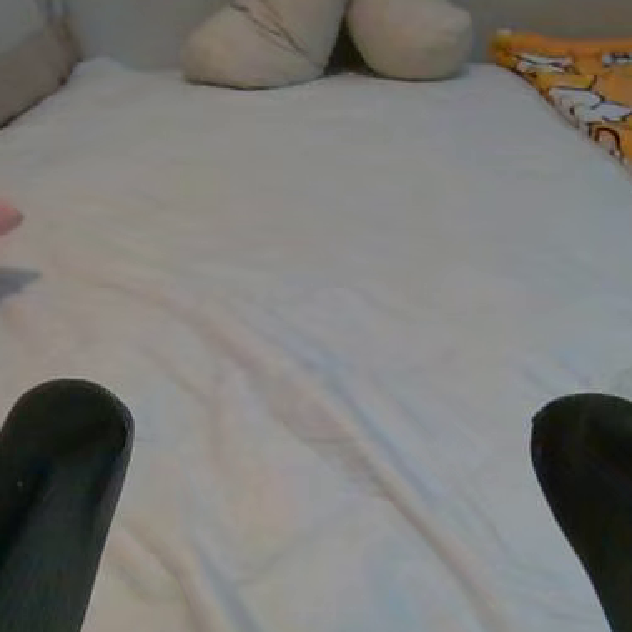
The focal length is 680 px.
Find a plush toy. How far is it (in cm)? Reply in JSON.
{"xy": [273, 39], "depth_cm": 104.2}
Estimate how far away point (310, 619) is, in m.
0.301
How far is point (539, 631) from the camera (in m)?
0.298
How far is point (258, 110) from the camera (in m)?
0.945
